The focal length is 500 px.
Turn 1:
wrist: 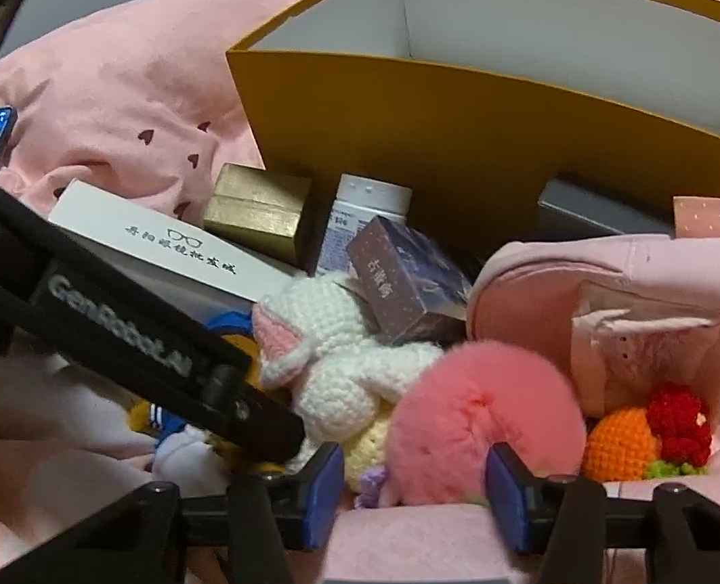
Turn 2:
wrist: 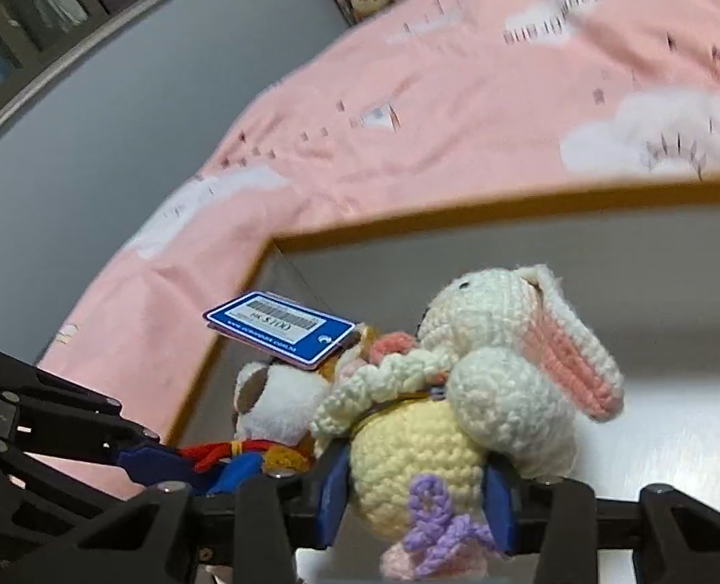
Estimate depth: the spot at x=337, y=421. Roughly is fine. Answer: Roughly 13 centimeters.
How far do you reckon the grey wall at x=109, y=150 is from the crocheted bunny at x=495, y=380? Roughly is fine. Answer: Roughly 150 centimeters.
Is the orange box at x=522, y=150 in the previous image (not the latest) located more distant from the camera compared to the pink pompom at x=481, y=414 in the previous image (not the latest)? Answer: Yes.
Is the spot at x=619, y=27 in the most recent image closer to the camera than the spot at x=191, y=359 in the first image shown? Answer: No.
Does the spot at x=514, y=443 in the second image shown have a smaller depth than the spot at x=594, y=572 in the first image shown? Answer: No.
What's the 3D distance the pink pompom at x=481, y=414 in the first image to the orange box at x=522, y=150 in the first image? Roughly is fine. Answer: Roughly 12 centimeters.
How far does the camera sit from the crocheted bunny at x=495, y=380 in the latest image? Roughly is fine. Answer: Roughly 11 centimeters.
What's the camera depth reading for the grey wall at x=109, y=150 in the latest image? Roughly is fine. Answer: Roughly 132 centimeters.
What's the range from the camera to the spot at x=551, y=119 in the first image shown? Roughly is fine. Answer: Roughly 20 centimeters.
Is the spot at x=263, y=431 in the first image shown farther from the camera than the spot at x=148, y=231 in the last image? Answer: No.
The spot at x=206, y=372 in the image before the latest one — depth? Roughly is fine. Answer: Roughly 13 centimeters.
